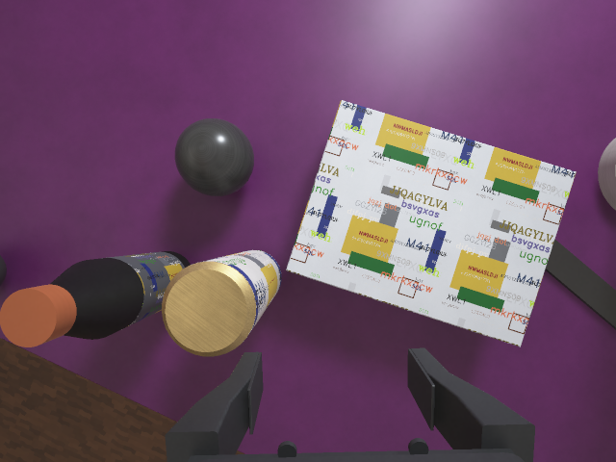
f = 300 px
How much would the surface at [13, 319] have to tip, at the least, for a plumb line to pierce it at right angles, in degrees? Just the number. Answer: 0
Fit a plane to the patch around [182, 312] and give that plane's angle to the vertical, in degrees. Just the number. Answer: 90
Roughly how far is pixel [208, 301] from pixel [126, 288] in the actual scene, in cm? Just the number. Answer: 7.1
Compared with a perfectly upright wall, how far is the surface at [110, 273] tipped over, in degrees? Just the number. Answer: 24
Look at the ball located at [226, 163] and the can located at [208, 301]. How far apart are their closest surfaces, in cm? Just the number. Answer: 5.2
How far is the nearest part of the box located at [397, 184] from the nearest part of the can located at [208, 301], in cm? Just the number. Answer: 1.1
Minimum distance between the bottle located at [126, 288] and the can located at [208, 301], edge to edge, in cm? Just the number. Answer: 3.4
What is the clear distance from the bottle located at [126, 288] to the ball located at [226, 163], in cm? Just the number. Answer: 6.5
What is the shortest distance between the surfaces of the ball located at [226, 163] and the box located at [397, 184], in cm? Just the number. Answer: 5.7
